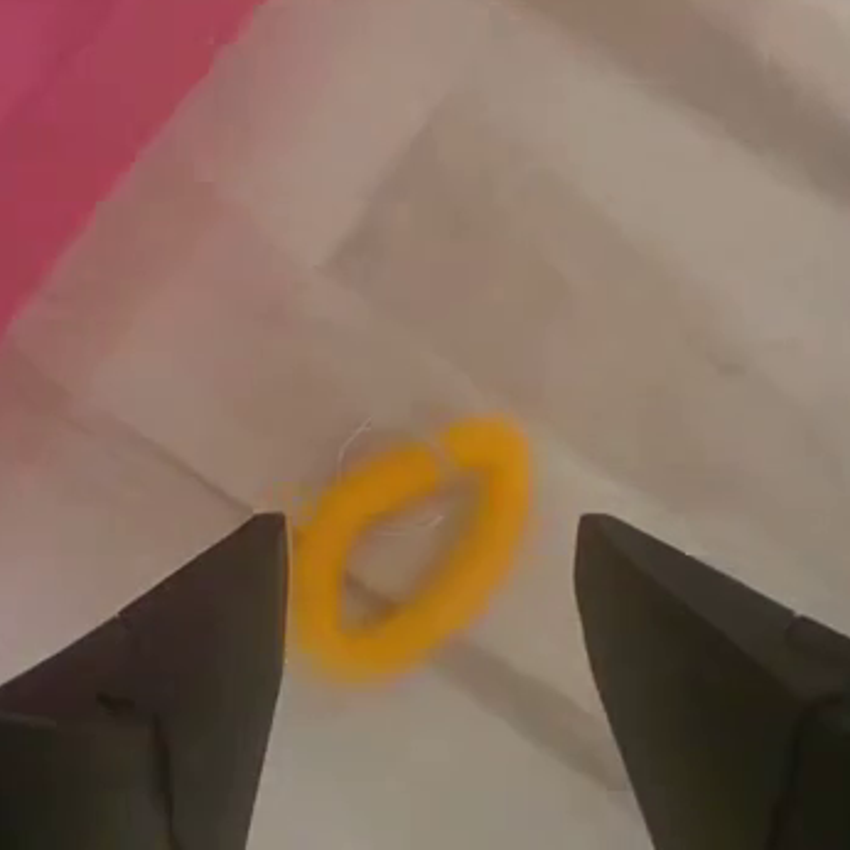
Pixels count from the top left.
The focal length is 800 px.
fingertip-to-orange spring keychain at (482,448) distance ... 69 mm
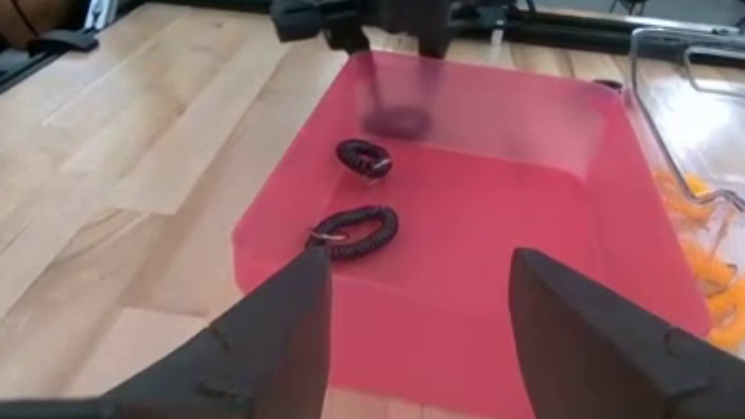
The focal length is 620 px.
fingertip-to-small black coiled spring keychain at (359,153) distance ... 307 mm
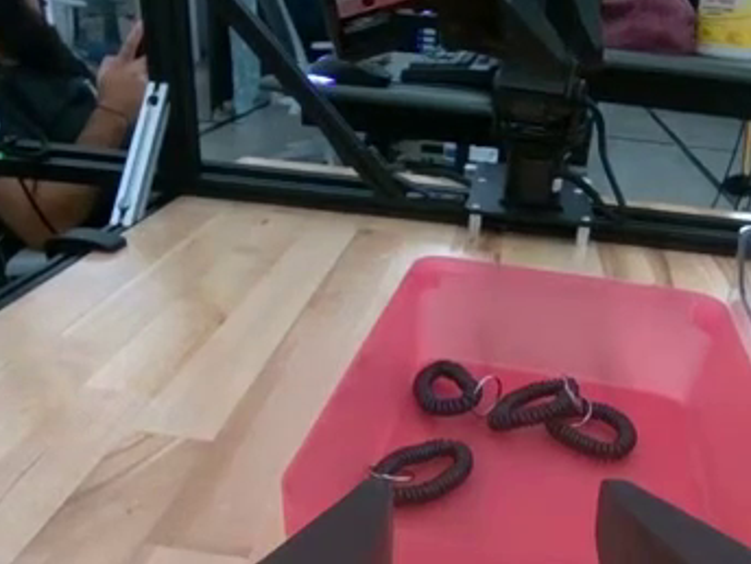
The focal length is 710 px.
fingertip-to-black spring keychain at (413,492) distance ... 230 mm
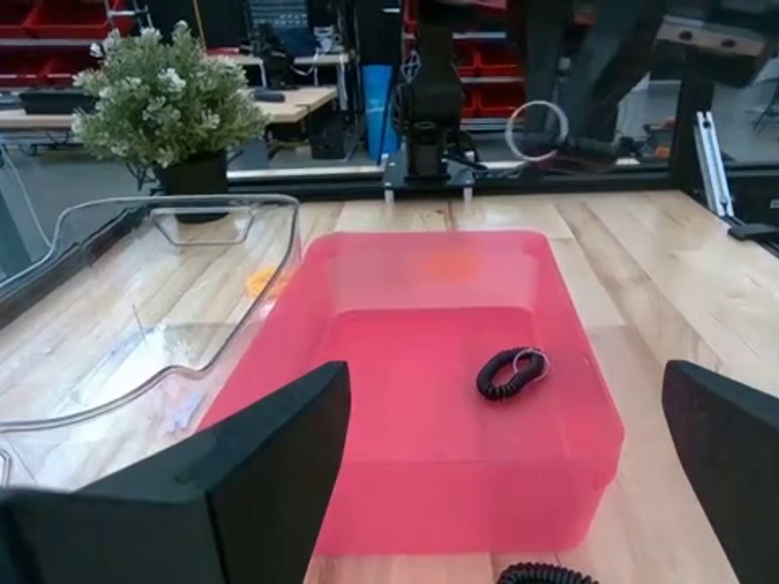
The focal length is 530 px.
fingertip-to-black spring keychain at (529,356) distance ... 275 mm
